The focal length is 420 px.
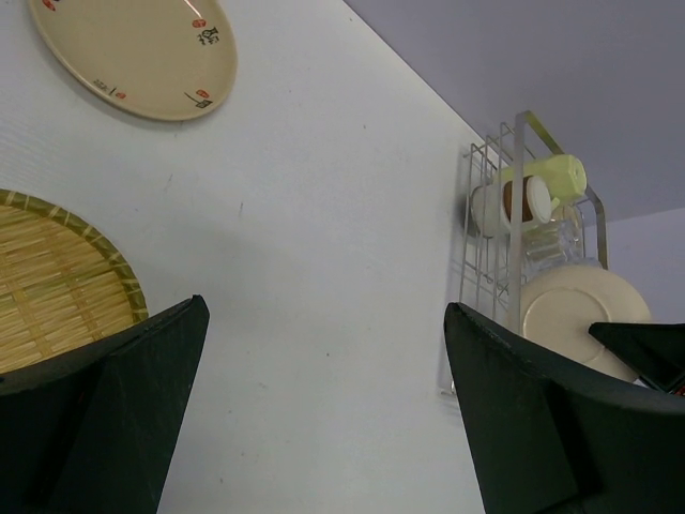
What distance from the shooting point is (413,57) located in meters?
0.568

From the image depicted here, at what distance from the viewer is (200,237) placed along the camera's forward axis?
0.340 m

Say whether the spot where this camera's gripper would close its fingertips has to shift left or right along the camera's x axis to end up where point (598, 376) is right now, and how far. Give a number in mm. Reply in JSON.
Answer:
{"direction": "right", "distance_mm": 58}

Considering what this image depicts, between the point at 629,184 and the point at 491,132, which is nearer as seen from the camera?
the point at 491,132

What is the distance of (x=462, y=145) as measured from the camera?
0.650 m

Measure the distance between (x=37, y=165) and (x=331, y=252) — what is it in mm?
254

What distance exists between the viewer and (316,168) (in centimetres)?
43.7

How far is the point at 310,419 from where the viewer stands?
0.384 meters

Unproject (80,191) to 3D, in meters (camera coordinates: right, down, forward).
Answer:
(-0.180, -0.047, 0.286)

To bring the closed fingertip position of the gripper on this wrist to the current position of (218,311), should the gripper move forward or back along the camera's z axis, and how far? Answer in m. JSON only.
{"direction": "forward", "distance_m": 0.191}

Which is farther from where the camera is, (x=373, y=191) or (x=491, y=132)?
(x=491, y=132)

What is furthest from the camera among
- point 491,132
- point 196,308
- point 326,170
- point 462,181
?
point 491,132

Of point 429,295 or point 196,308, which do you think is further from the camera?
point 429,295

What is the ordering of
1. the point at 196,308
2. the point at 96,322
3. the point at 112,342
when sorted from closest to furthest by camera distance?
the point at 112,342, the point at 196,308, the point at 96,322

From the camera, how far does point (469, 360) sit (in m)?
0.123

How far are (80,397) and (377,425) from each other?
1.307 ft

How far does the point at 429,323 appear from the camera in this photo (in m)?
0.524

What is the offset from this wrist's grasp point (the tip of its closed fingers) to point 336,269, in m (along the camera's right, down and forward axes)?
(0.001, -0.008, 0.284)

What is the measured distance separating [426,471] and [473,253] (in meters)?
0.305

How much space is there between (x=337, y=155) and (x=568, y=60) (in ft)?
1.100

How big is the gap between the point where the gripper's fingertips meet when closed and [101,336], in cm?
19.4

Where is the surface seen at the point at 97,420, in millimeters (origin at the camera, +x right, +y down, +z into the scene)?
(-49, 33, 84)

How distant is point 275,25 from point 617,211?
75.8 centimetres

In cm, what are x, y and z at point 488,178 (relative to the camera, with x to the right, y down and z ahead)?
(24.0, -13.2, 67.8)

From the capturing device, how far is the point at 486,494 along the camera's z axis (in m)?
0.108

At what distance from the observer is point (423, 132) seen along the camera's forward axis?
0.581 metres

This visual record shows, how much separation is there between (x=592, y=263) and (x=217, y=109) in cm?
56.2
